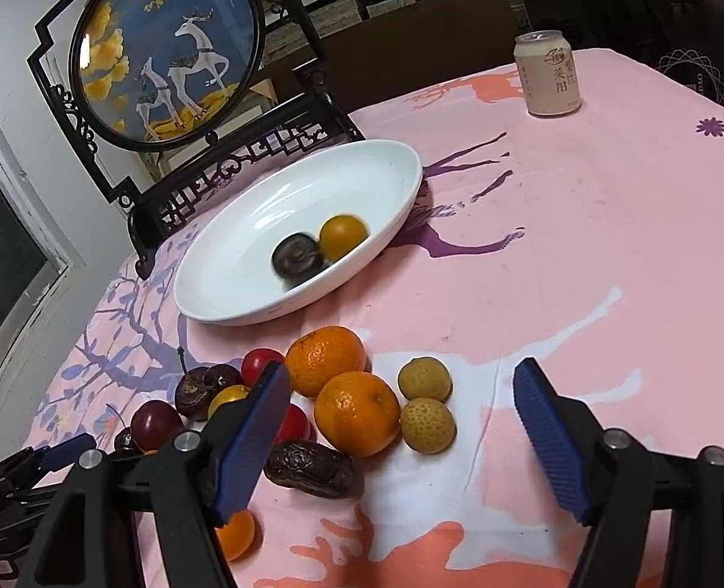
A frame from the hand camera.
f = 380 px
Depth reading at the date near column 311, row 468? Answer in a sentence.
Its depth is about 14.8 cm.
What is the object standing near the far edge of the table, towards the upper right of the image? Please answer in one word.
Can
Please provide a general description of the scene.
A table is covered with a pink cloth bearing colourful printed patterns. An assortment of small fruits lies on the cloth, and a white dish behind them holds one dark item and one yellow-orange item. A dark decorative frame with a picture of two white deer stands at the upper left.
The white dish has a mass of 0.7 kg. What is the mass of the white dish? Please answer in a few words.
0.7 kg
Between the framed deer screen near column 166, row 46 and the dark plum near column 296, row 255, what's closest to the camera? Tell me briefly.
Looks like the dark plum.
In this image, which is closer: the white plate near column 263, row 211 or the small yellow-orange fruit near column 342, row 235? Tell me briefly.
Looks like the small yellow-orange fruit.
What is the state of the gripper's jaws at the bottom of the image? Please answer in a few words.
Open, with the fingers apart
